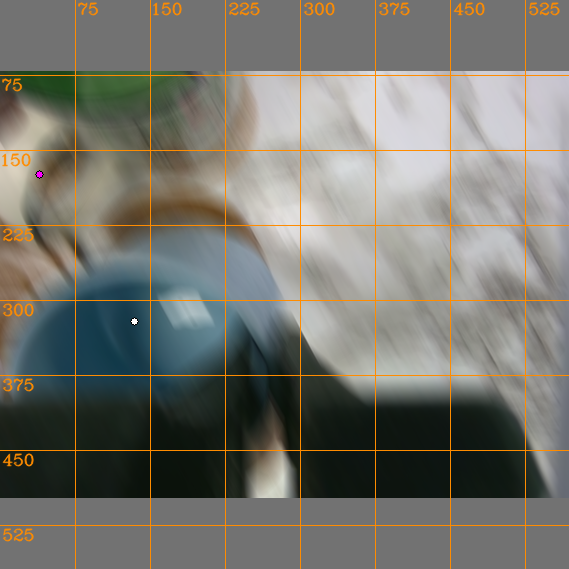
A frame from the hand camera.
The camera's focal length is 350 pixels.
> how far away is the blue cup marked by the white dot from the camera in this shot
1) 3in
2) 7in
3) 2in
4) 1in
2
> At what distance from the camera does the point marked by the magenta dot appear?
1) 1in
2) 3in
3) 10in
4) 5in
4
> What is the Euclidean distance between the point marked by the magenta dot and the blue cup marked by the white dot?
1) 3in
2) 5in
1
